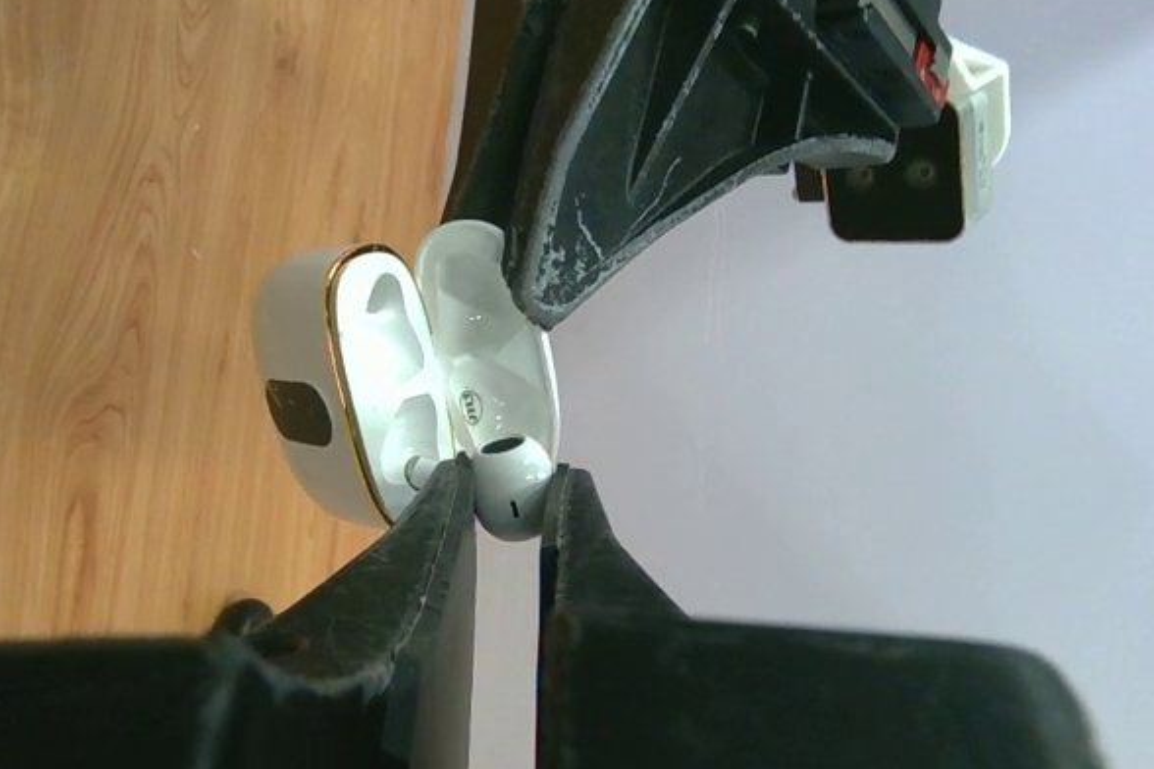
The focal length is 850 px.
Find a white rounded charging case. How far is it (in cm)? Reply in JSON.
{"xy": [405, 359], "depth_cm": 15.2}
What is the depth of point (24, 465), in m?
0.341
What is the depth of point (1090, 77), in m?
0.599
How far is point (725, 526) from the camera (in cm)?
62.7
